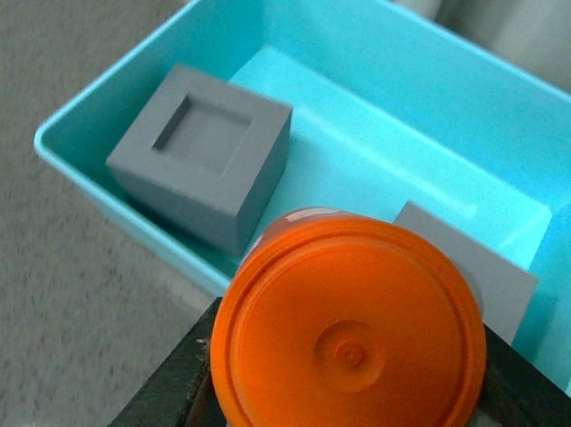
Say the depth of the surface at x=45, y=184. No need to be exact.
approximately 36 centimeters
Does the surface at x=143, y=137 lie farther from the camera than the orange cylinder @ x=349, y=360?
yep
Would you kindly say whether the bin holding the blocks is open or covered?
The bin is open at the top.
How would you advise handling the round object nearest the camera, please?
Grip its sides firmly and evenly.
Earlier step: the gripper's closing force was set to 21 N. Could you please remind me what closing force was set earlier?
21 N.
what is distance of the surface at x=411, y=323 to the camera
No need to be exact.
approximately 7 centimeters
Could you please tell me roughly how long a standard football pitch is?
A standard football pitch is roughly 105 metres long.
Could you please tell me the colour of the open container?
It is light blue, close to turquoise.
